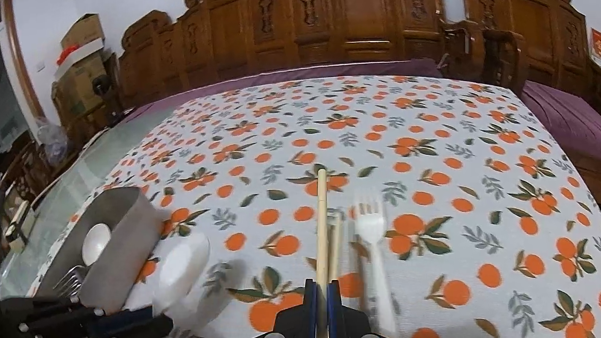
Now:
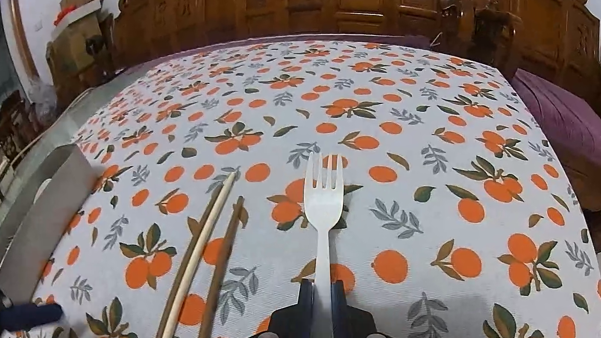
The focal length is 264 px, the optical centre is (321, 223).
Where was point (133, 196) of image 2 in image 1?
[225, 240]
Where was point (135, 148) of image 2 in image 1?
[203, 191]
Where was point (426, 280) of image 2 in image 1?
[514, 282]
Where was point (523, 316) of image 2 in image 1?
[575, 296]
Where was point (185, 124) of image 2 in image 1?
[255, 165]
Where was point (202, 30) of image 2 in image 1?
[211, 67]
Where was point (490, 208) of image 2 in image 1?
[540, 221]
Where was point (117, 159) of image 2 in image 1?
[182, 202]
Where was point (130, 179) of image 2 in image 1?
[213, 222]
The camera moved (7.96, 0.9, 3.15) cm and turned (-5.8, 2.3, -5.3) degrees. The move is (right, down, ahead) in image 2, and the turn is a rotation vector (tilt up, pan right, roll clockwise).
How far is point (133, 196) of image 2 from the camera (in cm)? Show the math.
Match in image 1: (225, 240)
Lens distortion: too large to triangulate
Depth ≈ 20.5 cm
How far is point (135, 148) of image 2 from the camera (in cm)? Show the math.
Match in image 1: (203, 191)
Lens distortion: too large to triangulate
Depth ≈ 25.5 cm
